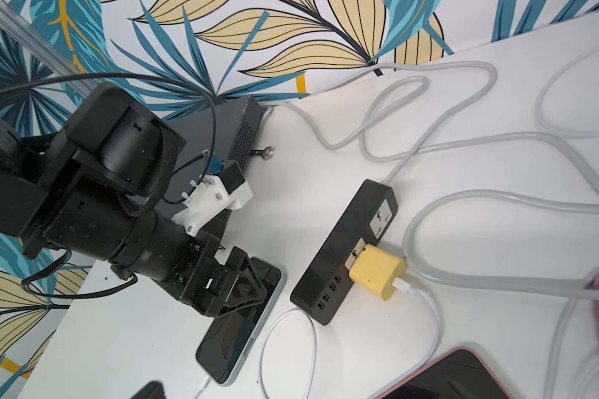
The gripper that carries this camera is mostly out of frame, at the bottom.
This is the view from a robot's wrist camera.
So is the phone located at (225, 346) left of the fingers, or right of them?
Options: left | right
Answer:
left
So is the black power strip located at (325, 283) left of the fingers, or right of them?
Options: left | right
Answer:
right
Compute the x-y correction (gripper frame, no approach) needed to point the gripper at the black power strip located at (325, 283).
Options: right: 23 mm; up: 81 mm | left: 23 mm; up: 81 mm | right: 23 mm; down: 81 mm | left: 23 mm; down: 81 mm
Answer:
right: 23 mm; down: 81 mm
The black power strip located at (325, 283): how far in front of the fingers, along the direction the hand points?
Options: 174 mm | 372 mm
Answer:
174 mm
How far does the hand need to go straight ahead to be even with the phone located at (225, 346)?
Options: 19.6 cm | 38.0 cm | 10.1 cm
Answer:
19.6 cm
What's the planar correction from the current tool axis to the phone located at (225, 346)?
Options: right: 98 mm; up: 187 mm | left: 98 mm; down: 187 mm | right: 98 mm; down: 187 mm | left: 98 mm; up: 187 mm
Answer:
left: 98 mm; down: 187 mm
